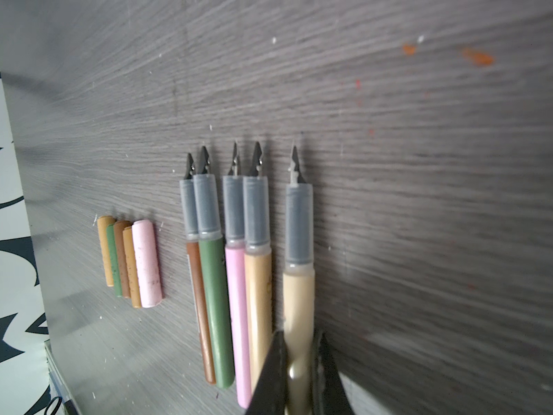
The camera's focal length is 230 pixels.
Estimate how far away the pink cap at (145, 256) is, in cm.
15.3
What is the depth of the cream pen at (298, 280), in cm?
8.6
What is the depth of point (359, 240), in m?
0.081
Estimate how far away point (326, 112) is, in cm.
8.1
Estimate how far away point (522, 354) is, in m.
0.061
